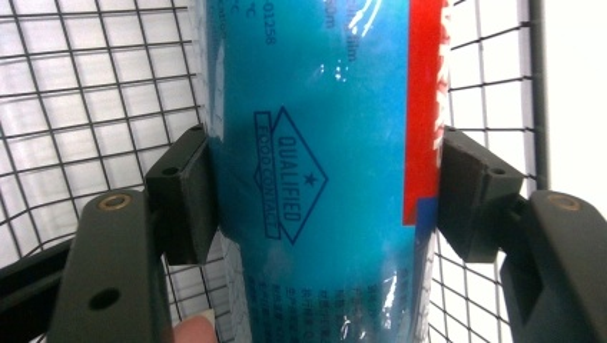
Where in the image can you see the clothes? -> no clothes in this image
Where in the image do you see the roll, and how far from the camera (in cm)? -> column 322, row 143, 6.8 cm
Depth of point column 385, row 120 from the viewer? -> 6.8 cm
